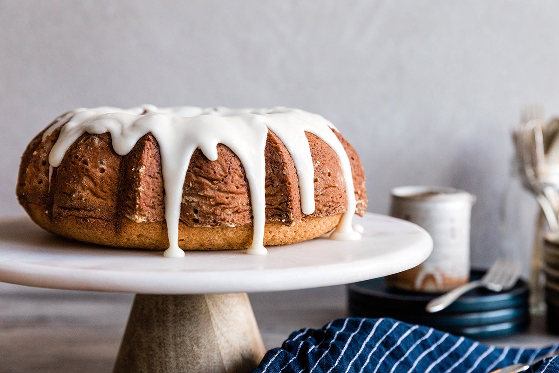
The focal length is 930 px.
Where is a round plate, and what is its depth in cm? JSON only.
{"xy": [419, 300], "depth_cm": 87.2}
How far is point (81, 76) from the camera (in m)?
1.03
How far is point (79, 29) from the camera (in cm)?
102.4
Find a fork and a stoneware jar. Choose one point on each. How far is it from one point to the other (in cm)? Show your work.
Fork: at (489, 281), depth ≈ 92.8 cm
Stoneware jar: at (443, 233), depth ≈ 89.8 cm
Gap in the image plane ≈ 7.1 cm
Depth gap = 92.8 - 89.8 = 3.0 cm
Straight-line distance = √(gap in the image plane² + depth gap²) = √(7.1² + 3.0²) = 7.7 cm
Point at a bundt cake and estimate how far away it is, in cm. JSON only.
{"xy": [192, 177], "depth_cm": 65.2}
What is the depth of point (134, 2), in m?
1.02
